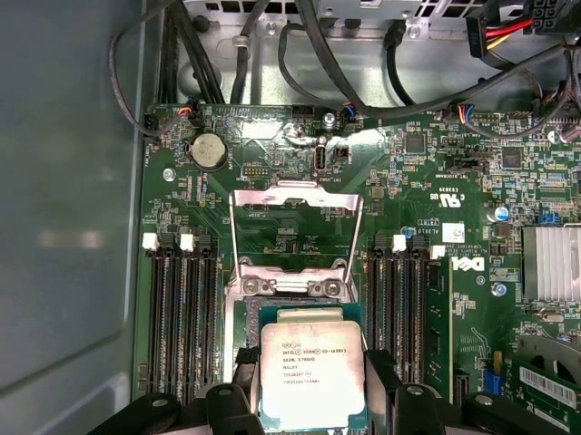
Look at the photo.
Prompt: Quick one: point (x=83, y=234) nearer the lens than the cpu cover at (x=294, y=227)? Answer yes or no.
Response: Yes.

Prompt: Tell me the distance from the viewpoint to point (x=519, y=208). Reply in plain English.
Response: About 211 mm.

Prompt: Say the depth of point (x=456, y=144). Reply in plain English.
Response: It's 215 mm away.

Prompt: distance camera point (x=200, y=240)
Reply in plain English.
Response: 197 mm, roughly.

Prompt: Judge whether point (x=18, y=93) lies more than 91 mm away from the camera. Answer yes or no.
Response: Yes.

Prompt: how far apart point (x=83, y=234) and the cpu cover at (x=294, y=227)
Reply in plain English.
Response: I'd say 108 mm.

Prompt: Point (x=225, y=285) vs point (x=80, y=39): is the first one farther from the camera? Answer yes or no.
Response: Yes.

